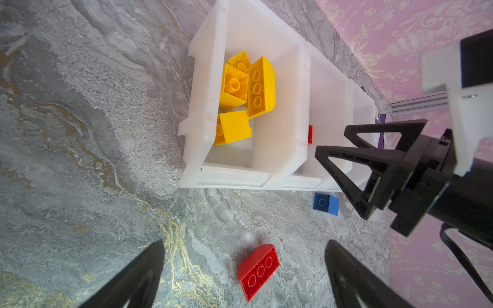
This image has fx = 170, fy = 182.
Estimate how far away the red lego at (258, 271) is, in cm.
24.0
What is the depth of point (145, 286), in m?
0.081
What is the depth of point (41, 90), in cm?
13.6
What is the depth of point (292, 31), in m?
0.204
